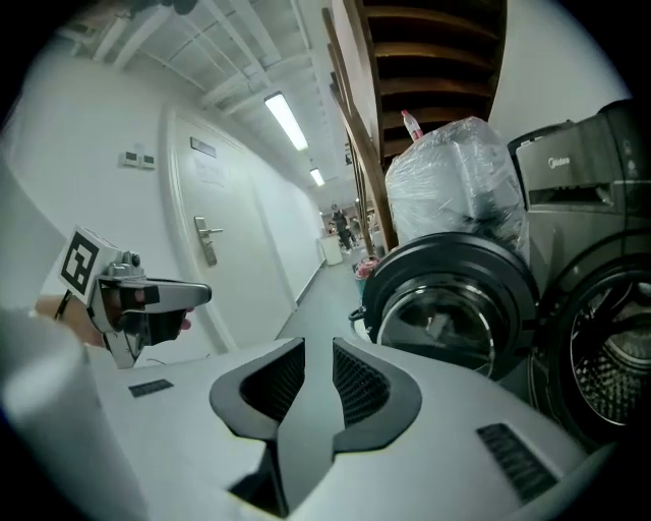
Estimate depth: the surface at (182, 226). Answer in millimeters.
About 669mm from the camera.

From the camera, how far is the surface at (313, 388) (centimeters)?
The depth is 75.2cm.

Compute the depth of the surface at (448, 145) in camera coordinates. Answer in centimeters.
Roughly 40.2cm.

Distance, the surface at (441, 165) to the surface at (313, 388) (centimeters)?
Around 127.8cm, point to point.

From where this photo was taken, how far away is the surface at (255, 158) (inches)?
Estimated at 66.3in.

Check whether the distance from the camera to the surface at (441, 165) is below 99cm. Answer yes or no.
yes

